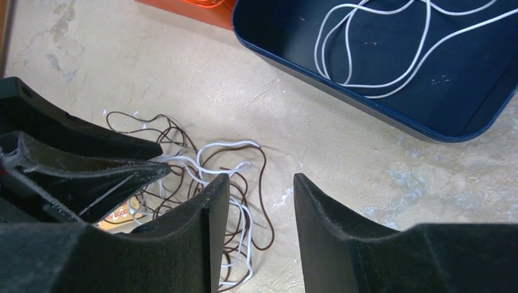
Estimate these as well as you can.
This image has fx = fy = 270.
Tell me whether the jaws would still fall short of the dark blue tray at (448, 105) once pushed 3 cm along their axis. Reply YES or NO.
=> YES
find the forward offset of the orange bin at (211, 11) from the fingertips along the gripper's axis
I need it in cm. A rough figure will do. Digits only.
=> 15
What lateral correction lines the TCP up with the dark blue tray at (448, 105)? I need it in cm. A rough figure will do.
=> right 14
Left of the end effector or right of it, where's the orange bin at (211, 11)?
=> left
